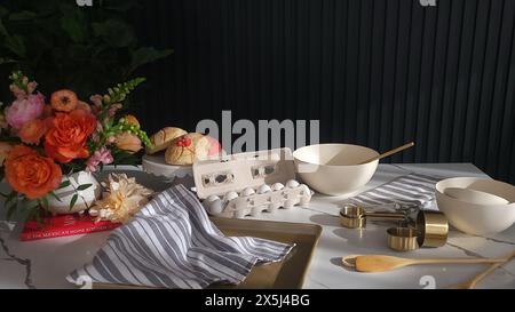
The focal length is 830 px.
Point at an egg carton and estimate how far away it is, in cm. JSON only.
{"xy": [250, 184], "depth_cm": 206.0}
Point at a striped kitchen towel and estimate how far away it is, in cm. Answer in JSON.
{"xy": [176, 249], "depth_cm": 173.3}
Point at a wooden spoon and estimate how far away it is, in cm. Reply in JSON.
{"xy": [403, 262], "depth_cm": 169.6}
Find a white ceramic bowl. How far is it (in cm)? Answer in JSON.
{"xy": [334, 167], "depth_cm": 204.6}
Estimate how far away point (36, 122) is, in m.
1.787
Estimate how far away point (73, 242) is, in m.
1.836
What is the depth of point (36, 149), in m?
1.812
